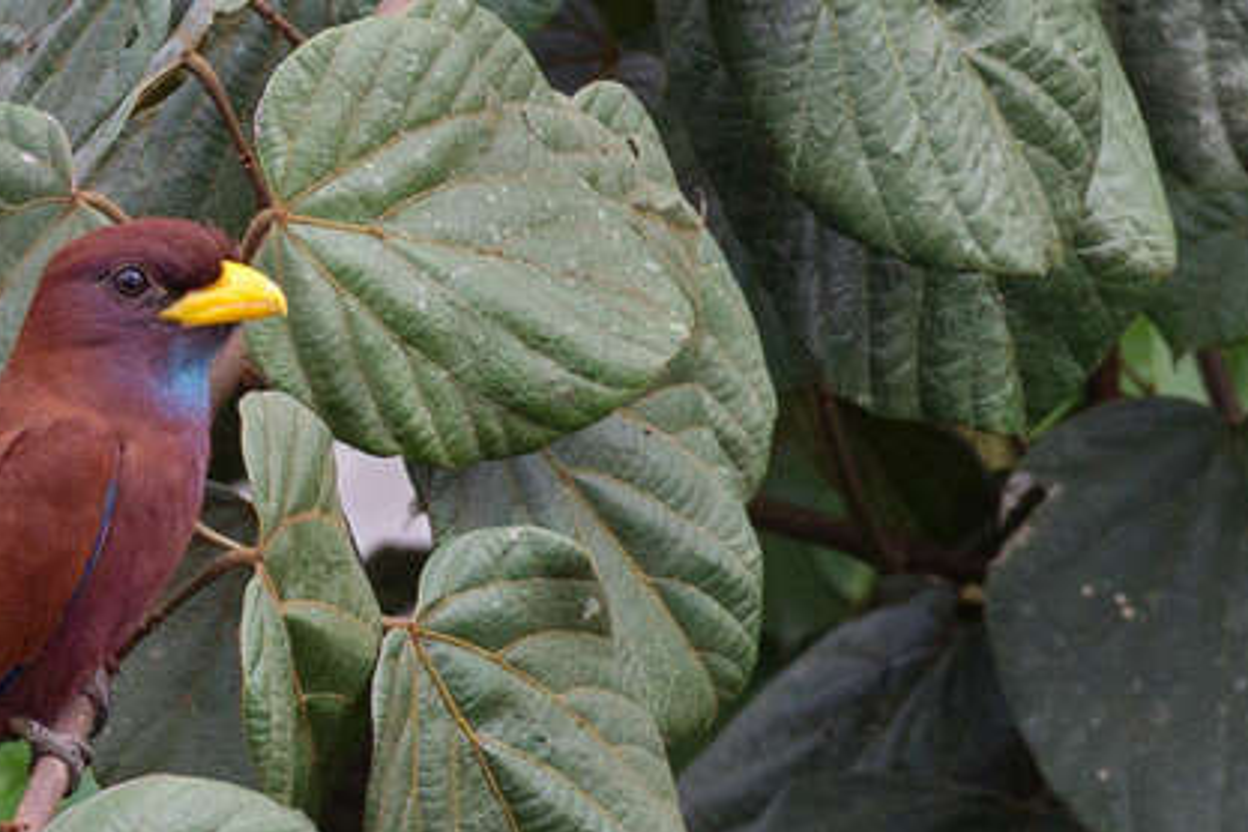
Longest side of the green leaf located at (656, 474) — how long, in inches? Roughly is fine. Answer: 6
